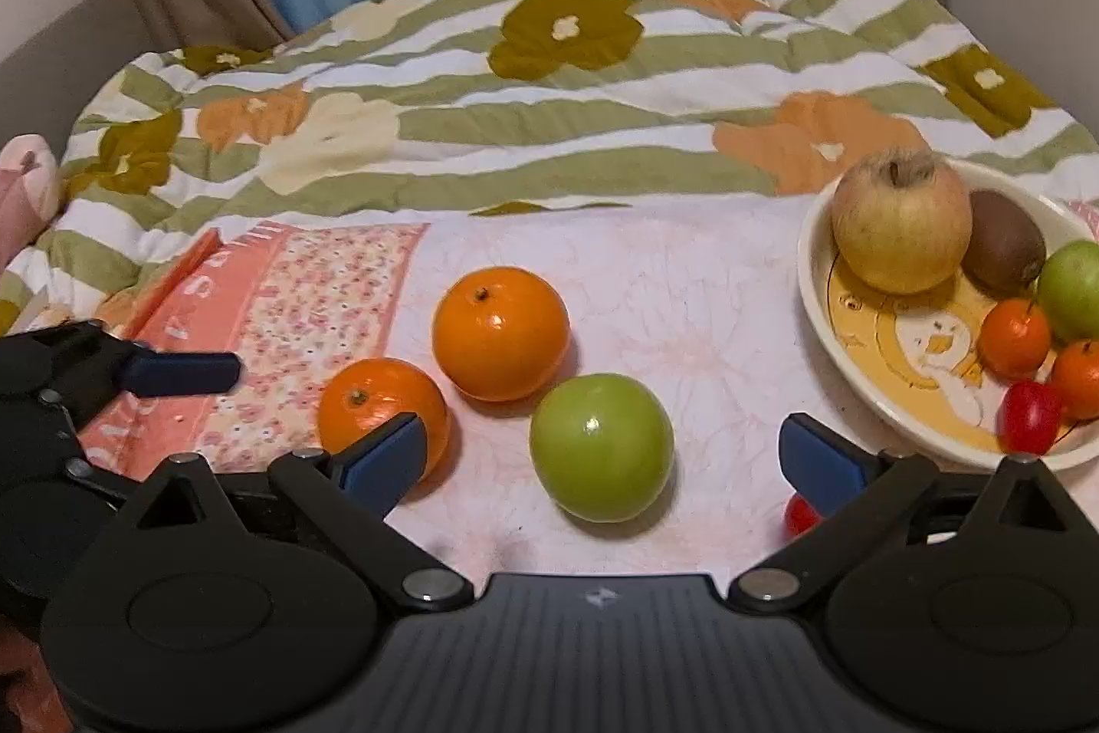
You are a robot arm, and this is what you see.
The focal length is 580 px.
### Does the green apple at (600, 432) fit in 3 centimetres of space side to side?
nope

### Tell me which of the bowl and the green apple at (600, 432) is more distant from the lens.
the bowl

